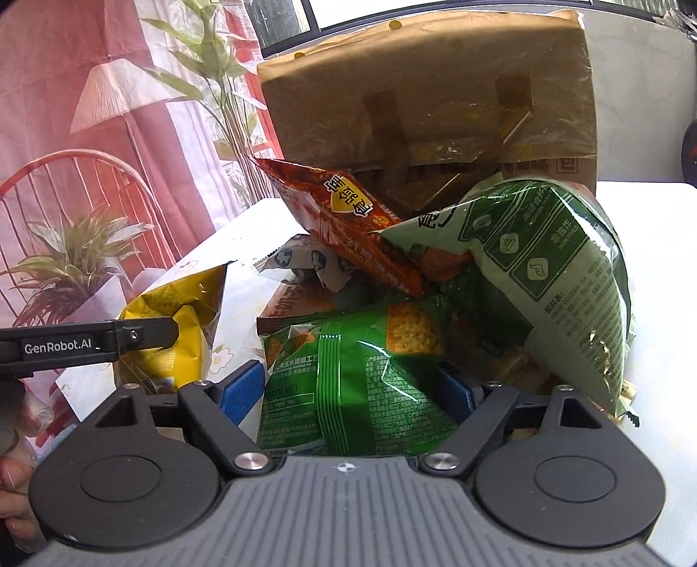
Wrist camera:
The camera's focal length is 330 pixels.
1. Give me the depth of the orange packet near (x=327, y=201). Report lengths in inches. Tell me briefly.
The depth of the orange packet near (x=327, y=201) is 7.2 in.
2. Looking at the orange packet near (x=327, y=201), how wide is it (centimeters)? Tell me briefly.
The real-world width of the orange packet near (x=327, y=201) is close to 4.2 cm.
